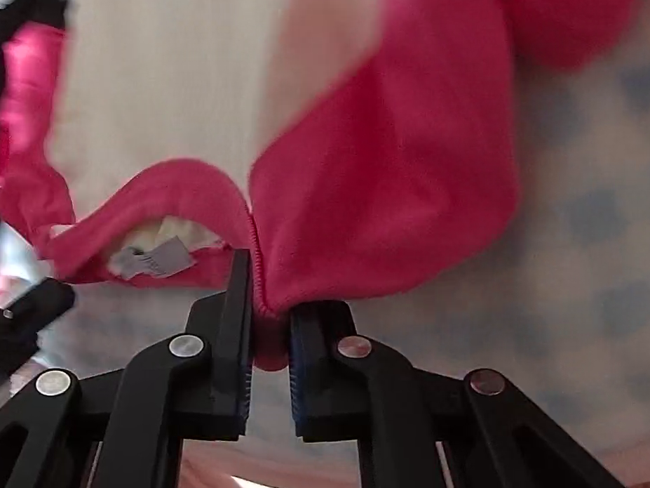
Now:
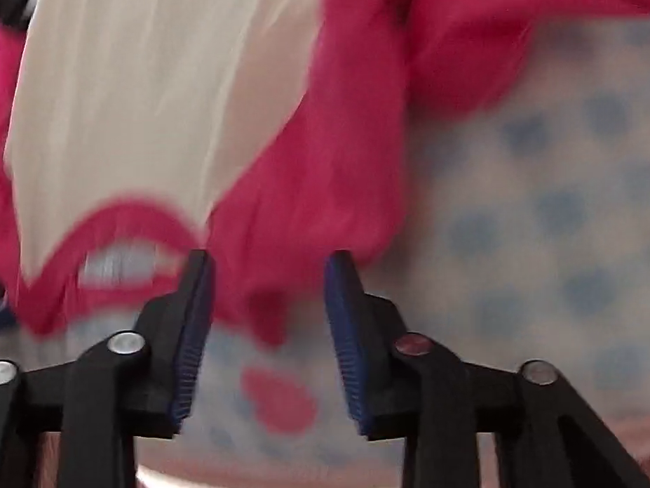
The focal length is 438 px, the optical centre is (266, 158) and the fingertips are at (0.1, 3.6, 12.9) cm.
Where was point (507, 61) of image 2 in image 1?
out of view
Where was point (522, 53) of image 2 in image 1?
out of view
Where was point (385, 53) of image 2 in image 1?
out of view
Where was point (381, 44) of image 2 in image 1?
out of view
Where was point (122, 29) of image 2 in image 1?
[161, 3]
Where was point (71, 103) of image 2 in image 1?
[116, 86]
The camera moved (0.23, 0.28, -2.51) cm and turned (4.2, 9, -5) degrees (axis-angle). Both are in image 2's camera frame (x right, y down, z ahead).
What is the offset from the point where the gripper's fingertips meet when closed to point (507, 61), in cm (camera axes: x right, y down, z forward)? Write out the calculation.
In image 1: out of view, so can't triangulate
Estimated depth ≈ 11.7 cm
Right of the camera ≈ 7.4 cm
Down from the camera ≈ -3.0 cm
From the fingertips = (right, down, depth) − fingertips = (7.4, -3.0, 11.7) − (0.1, 3.6, 12.9) = (7.3, -6.6, -1.2) cm
Between the fingers? no
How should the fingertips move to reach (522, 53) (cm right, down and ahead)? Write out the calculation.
In image 1: out of view, so can't triangulate
Estimated depth ≈ 11.7 cm
Right of the camera ≈ 8.0 cm
Down from the camera ≈ -3.3 cm
From the fingertips = (right, down, depth) − fingertips = (8.0, -3.3, 11.7) − (0.1, 3.6, 12.9) = (7.9, -6.9, -1.2) cm
Between the fingers? no
